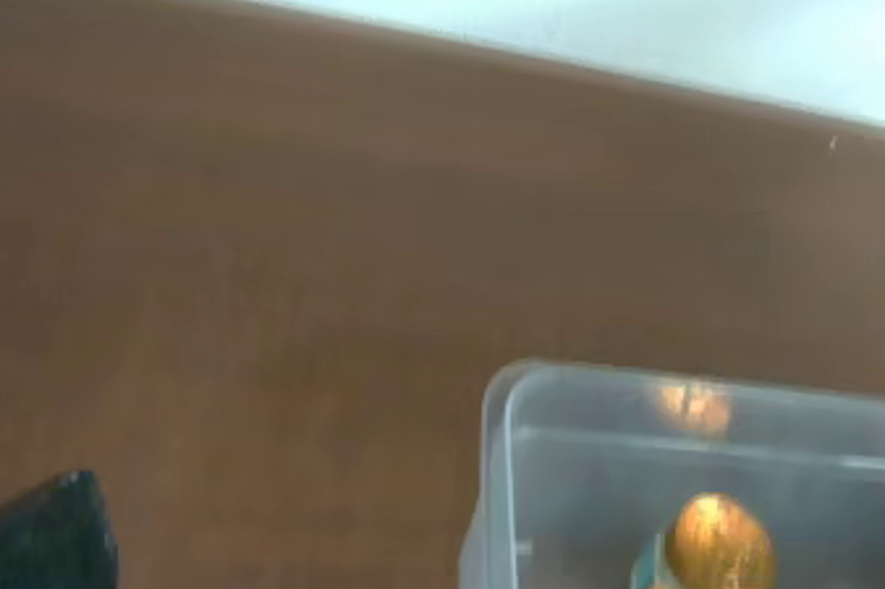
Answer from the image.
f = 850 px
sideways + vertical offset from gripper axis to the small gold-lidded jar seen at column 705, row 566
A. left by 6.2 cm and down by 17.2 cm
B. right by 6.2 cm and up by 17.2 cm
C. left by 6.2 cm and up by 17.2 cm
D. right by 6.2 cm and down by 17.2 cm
D. right by 6.2 cm and down by 17.2 cm
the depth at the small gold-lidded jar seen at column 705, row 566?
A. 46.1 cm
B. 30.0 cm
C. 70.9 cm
B. 30.0 cm
